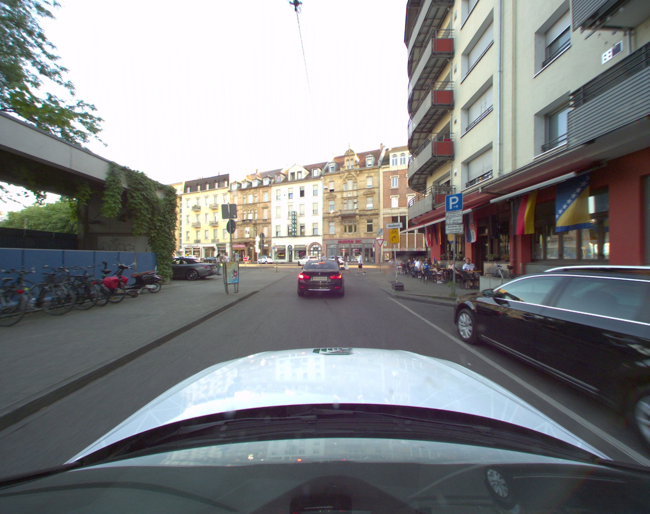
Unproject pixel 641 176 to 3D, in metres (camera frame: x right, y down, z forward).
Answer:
(7.33, -1.82, 5.71)

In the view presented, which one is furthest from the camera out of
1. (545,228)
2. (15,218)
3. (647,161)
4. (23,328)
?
(15,218)

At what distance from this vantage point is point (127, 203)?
10262 mm

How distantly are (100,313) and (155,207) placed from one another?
7.48 metres

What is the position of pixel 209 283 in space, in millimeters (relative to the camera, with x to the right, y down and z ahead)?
(-6596, 1550, 13402)

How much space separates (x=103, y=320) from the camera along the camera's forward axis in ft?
18.3

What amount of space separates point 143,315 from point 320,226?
4105cm

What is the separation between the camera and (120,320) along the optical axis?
5.59 metres

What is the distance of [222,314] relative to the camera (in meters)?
6.74

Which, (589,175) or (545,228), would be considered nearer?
(589,175)

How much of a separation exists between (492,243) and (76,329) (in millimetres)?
14198

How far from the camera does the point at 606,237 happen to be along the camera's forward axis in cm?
637

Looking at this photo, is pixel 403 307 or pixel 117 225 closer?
pixel 403 307

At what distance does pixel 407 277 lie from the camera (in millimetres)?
16431

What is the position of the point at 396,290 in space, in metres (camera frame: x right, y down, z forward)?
(2.86, 1.47, 10.36)

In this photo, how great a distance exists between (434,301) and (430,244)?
9410mm

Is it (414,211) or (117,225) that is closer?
(117,225)

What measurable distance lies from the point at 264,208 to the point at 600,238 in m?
50.3

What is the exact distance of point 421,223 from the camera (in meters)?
16.9

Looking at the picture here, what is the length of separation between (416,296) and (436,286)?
10.4ft

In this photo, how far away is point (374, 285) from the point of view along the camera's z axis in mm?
13225

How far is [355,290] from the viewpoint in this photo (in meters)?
10.8

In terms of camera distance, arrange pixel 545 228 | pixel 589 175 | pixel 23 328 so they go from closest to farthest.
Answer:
pixel 23 328 → pixel 589 175 → pixel 545 228
